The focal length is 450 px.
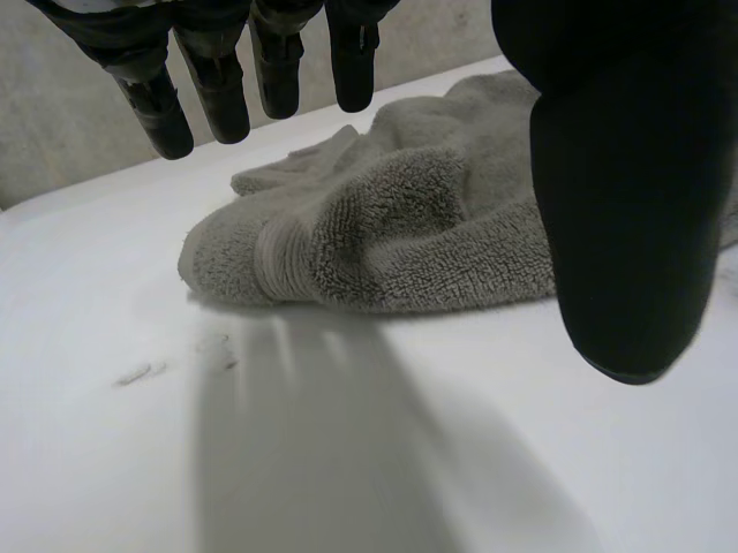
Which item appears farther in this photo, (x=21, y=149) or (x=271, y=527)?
(x=21, y=149)

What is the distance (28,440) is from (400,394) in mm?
170

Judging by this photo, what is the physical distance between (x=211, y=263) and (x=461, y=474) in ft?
0.555

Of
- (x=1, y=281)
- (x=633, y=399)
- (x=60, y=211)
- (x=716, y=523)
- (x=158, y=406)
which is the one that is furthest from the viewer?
(x=60, y=211)

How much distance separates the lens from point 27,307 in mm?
332

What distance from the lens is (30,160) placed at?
0.657 meters

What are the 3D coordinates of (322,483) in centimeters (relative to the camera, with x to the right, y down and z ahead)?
(-1.6, 6.9, 15.4)

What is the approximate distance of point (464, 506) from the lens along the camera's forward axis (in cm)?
13.9

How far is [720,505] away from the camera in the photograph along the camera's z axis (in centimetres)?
12.6

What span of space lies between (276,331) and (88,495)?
0.104 metres

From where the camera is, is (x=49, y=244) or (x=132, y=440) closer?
(x=132, y=440)

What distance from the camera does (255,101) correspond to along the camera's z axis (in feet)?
2.339

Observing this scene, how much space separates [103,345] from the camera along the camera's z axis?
260mm

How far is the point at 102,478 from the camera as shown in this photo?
17.5 centimetres

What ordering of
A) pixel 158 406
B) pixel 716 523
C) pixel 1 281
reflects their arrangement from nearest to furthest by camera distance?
pixel 716 523, pixel 158 406, pixel 1 281

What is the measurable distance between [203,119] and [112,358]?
0.555 metres

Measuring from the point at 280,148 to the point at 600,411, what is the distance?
0.534 meters

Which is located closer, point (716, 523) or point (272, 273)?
point (716, 523)

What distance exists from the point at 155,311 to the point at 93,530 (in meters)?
0.149

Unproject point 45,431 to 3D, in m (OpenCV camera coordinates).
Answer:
(-0.149, 0.069, 0.206)

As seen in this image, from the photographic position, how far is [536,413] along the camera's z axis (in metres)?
0.162

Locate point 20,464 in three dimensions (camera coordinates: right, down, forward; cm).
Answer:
(-14.8, 7.8, 19.0)

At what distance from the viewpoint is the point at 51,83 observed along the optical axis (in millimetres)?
624
